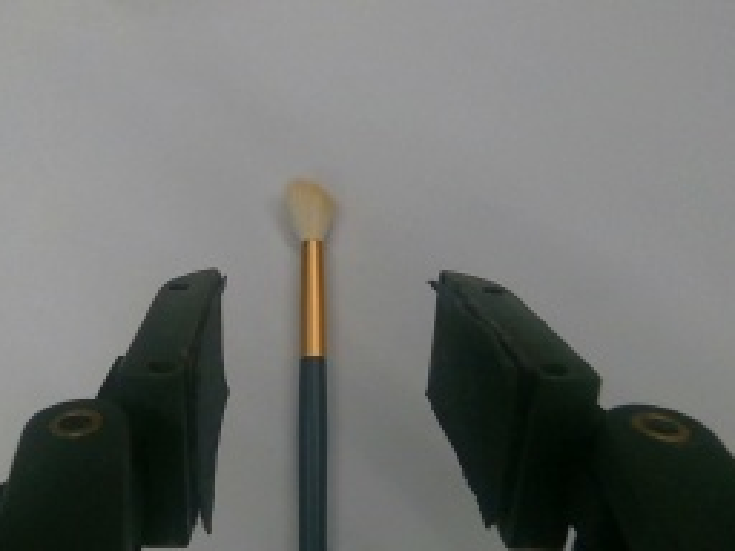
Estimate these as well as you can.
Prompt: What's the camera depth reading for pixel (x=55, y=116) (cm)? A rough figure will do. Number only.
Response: 20

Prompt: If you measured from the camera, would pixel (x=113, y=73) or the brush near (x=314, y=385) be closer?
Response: brush near (x=314, y=385)

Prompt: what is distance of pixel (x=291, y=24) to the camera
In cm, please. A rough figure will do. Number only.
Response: 22

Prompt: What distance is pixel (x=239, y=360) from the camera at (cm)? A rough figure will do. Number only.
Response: 18

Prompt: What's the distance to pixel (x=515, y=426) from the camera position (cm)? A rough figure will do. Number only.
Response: 8

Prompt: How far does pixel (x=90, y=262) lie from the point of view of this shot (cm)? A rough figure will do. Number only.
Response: 18

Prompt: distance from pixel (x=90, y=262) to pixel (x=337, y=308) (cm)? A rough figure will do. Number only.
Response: 8

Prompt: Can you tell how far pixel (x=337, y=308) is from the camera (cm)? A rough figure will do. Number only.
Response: 18

